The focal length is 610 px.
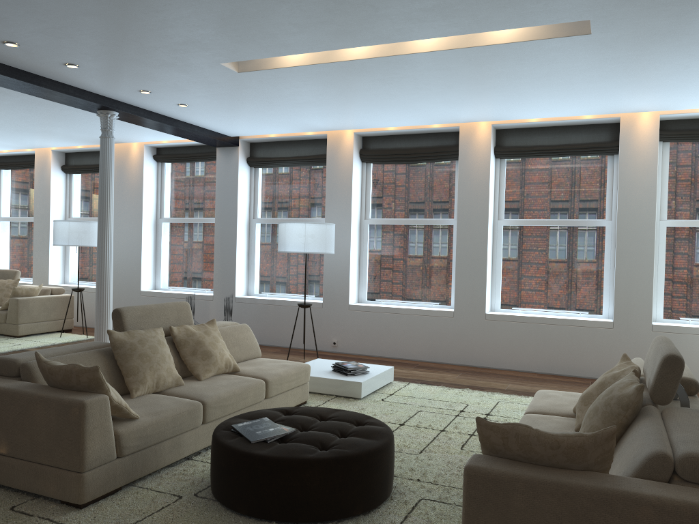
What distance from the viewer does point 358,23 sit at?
14.0 feet

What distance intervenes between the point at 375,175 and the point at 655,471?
657 cm

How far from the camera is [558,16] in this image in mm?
4025

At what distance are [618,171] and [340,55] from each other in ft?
12.8

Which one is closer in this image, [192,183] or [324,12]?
[324,12]

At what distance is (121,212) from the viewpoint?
9.80 m

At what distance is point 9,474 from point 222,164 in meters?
6.28

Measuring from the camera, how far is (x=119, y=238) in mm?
9818

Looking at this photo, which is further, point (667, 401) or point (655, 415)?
point (667, 401)

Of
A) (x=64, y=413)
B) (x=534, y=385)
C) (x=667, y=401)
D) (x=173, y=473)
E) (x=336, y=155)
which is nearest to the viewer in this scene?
(x=667, y=401)

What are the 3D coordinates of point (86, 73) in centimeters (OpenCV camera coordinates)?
(-247, -177, 568)

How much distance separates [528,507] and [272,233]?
721 cm

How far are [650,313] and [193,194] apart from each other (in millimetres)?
6757

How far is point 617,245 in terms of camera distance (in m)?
6.87

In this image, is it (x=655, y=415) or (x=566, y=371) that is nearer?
(x=655, y=415)

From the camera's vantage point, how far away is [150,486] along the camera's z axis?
3453 mm

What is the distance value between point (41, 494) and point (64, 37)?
11.1ft

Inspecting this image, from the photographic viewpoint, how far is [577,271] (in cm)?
736

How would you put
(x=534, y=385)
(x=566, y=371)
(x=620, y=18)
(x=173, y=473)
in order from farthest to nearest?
(x=566, y=371) → (x=534, y=385) → (x=620, y=18) → (x=173, y=473)

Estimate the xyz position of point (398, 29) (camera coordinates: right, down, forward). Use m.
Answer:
(0.35, -1.67, 4.35)

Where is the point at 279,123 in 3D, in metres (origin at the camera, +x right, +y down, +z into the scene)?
(-0.89, -1.76, 7.68)

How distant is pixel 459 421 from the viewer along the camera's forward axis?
496 cm

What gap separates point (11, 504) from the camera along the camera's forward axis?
3.17 metres
